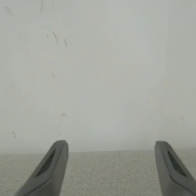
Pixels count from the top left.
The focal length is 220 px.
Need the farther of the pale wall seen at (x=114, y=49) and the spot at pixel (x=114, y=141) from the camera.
spot at pixel (x=114, y=141)

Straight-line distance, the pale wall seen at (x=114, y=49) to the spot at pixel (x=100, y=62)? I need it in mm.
37

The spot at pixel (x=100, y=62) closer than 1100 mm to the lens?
Yep.

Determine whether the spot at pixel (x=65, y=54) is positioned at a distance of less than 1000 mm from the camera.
Yep.

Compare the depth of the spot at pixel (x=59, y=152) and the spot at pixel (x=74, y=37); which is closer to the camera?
spot at pixel (x=59, y=152)

